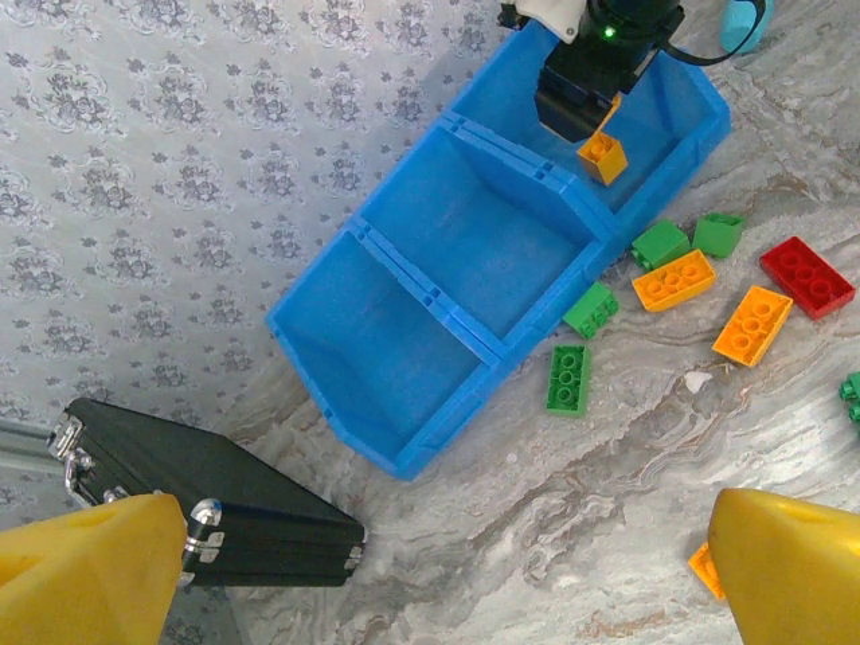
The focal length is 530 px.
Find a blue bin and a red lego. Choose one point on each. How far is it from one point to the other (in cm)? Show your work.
Blue bin: pixel (461, 262), depth ~ 62.7 cm
Red lego: pixel (793, 265), depth ~ 42.3 cm
Gap in the image plane ~ 26.1 cm
Depth gap = 62.7 - 42.3 = 20.4 cm
Straight-line distance = sqrt(gap in the image plane**2 + depth gap**2) = sqrt(26.1**2 + 20.4**2) = 33.1 cm
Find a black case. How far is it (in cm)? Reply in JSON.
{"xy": [261, 531], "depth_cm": 42.7}
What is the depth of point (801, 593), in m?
0.071
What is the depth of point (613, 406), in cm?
47.5
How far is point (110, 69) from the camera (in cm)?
47.0
